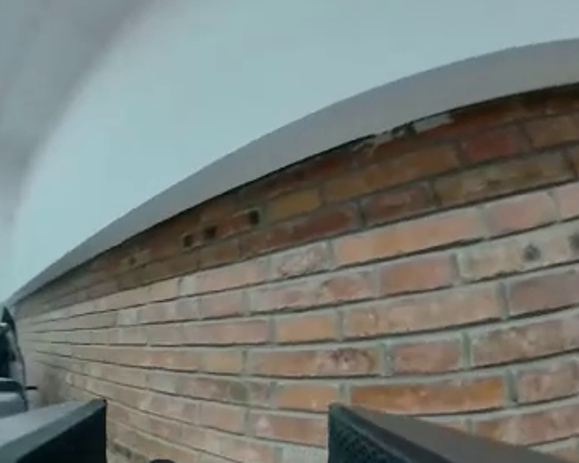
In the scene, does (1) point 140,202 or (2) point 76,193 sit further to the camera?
(2) point 76,193

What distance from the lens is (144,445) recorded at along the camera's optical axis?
0.45 m

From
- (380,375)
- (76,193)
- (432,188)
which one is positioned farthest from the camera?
(76,193)

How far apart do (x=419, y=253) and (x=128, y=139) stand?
2.443ft

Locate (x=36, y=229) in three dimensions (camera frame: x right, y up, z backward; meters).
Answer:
(-1.304, 0.073, -0.962)

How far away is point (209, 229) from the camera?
0.59 m

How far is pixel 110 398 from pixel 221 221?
2.130ft

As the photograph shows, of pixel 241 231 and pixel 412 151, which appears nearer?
pixel 412 151

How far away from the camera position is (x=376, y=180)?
1.509 feet

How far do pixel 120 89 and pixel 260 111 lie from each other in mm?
782

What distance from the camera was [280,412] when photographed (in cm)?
38.0

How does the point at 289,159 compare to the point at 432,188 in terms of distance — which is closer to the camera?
the point at 432,188

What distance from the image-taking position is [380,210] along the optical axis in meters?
0.44

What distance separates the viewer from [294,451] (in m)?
0.34

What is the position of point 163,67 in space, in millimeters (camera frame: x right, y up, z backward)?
(-346, 518, -683)

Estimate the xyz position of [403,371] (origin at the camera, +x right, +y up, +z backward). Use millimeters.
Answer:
(176, -192, -345)

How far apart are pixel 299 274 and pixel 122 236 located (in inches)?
21.16

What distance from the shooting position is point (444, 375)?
32.3 cm

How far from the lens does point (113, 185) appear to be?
1.977 feet

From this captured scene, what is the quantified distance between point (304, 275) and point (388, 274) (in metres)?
0.14

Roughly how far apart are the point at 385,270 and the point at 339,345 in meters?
0.14

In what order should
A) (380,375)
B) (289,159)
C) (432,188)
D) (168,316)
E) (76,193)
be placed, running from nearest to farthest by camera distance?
1. (380,375)
2. (432,188)
3. (289,159)
4. (168,316)
5. (76,193)

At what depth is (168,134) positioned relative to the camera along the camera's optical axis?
1.774 ft
